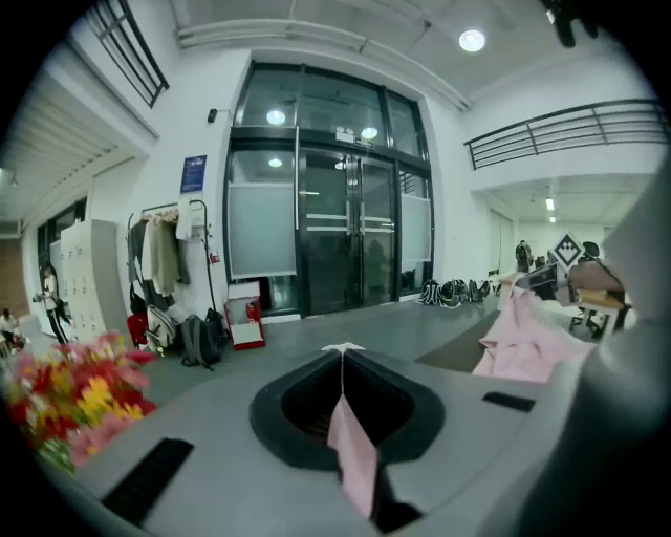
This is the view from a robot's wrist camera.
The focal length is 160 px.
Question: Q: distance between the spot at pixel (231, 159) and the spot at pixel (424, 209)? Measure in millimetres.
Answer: Just about 3281 millimetres.

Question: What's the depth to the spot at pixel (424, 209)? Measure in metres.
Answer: It's roughly 2.734 metres from the lens.

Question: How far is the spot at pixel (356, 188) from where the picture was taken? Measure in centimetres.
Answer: Looks like 219.5 centimetres.

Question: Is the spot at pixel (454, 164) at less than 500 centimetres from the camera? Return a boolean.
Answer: true

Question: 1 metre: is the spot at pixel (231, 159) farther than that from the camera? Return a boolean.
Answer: true

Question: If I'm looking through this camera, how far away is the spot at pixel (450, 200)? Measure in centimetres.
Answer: The depth is 251.9 centimetres.

